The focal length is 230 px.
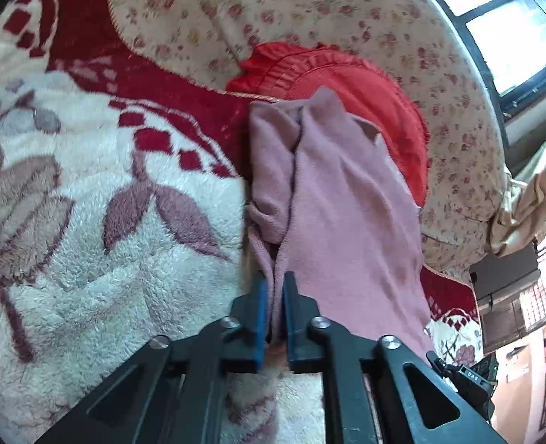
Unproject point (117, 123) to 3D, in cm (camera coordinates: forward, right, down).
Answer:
(12.3, -11.0, -7.0)

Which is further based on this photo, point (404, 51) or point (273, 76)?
point (404, 51)

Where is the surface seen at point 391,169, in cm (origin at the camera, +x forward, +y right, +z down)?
(26.2, 15.3, -6.8)

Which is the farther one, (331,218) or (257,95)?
(257,95)

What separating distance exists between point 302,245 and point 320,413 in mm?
120

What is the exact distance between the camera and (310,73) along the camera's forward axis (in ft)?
0.81

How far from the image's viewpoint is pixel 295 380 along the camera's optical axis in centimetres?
11.4

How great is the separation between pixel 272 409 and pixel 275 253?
0.09m

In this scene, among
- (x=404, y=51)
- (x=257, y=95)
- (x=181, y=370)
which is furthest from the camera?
(x=404, y=51)

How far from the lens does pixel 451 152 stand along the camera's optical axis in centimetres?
44.5

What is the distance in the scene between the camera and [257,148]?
0.17 metres

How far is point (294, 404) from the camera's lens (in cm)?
10.4

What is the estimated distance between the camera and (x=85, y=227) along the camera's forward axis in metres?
0.08

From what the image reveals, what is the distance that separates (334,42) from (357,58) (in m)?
0.08

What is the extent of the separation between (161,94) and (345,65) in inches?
9.55

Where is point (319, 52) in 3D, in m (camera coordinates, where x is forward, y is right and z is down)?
(0.257, 0.066, -0.244)

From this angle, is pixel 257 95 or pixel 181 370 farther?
pixel 257 95

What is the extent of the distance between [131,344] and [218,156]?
151 millimetres

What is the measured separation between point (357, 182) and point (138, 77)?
25.0cm

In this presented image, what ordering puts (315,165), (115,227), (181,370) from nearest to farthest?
(181,370) < (115,227) < (315,165)

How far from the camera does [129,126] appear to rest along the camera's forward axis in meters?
0.13

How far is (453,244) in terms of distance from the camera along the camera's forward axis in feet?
1.83

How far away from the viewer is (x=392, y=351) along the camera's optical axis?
2.35 inches
